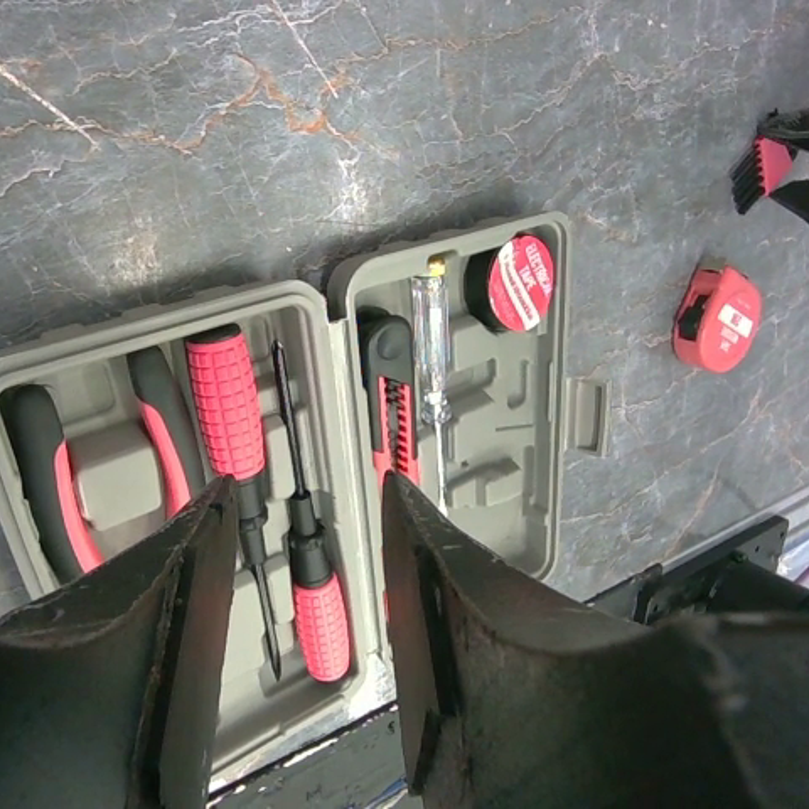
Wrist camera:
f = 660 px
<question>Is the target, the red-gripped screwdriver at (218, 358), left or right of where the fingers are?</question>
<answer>left</answer>
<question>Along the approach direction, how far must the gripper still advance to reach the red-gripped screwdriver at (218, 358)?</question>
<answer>73mm</answer>
